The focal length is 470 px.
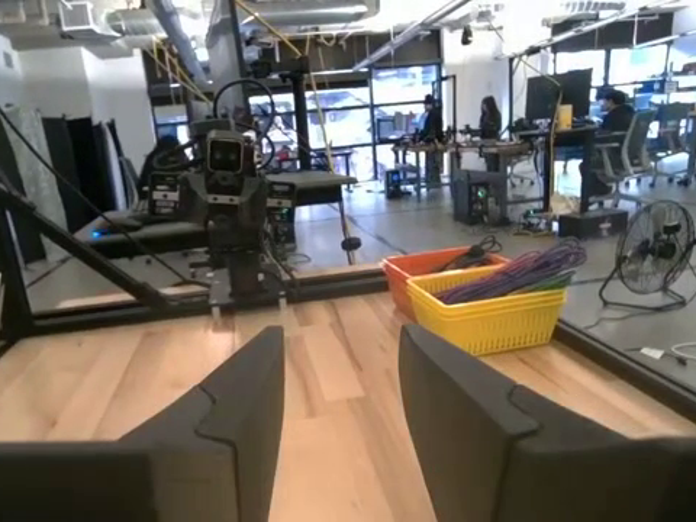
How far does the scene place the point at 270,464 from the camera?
0.083 m

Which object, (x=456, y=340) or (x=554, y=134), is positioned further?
(x=554, y=134)

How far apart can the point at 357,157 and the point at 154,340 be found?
4.775m

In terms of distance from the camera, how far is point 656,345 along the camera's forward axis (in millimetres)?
2397

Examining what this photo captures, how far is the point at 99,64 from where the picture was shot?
4.564 m

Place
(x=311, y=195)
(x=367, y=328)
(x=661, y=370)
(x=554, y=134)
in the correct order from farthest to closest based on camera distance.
(x=554, y=134)
(x=311, y=195)
(x=367, y=328)
(x=661, y=370)

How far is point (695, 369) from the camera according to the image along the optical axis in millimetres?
2168

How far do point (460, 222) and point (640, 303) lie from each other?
2.301 meters

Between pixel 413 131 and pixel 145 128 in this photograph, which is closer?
pixel 145 128

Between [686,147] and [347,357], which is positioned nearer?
[347,357]

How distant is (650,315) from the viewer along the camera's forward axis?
9.066 ft

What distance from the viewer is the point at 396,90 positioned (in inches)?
200.76

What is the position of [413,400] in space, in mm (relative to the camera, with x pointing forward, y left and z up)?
(95, -13, -28)

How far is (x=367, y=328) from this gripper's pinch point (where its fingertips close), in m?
0.548

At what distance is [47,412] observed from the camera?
0.472m

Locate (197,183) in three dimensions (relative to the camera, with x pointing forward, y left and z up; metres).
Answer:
(0.546, 0.180, 0.093)

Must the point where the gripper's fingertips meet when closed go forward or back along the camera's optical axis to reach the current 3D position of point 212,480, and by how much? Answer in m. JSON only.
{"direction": "back", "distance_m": 0.064}

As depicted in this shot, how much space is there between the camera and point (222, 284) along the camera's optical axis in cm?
79.4

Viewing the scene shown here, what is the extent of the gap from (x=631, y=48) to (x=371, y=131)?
8.931 ft

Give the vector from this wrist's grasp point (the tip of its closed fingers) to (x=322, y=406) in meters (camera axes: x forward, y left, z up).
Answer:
(0.359, 0.026, -0.126)

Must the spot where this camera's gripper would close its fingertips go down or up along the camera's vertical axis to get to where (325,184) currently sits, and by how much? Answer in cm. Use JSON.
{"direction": "up", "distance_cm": 22.6}

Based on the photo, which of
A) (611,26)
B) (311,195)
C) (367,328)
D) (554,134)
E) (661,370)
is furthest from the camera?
(611,26)

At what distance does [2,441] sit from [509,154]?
5.023 meters

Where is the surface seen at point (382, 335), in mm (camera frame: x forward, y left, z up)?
(629, -43, -99)

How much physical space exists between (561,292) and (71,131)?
17.754 feet

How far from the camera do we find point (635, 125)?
190.78 inches

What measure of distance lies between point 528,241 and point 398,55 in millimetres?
2351
